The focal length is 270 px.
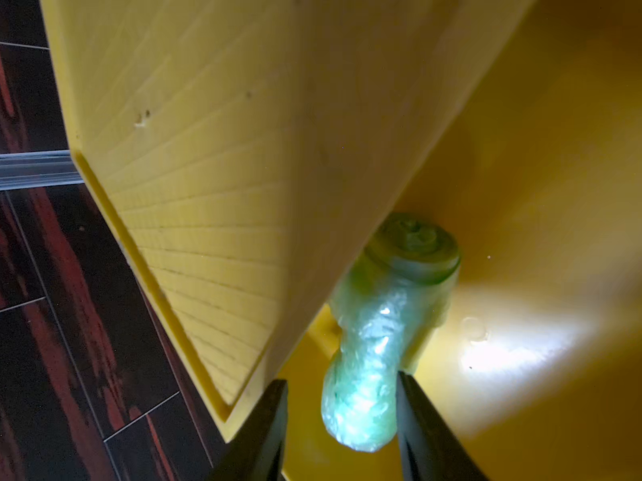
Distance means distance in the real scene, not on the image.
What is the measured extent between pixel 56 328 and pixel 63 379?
0.231 ft

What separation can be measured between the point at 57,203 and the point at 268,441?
586 mm

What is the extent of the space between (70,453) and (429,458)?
573 mm

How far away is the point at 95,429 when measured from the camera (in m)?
0.431

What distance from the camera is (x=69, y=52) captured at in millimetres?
129

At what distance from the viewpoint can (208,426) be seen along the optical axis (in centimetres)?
51.9

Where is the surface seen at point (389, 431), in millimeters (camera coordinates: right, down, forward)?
(30, 77, 116)

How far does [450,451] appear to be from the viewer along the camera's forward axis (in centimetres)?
6.0

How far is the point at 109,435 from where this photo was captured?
43.8cm

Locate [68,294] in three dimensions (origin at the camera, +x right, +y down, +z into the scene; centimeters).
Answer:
(-39.9, 8.0, 45.0)

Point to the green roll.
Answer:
(378, 334)

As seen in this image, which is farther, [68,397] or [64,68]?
[68,397]

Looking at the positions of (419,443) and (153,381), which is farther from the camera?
(153,381)

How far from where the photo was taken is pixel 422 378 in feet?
0.496

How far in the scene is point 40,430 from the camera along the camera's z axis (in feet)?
1.311

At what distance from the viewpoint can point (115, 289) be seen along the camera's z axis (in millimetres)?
487

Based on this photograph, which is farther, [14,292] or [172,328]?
[14,292]

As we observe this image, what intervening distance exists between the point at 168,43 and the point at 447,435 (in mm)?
112
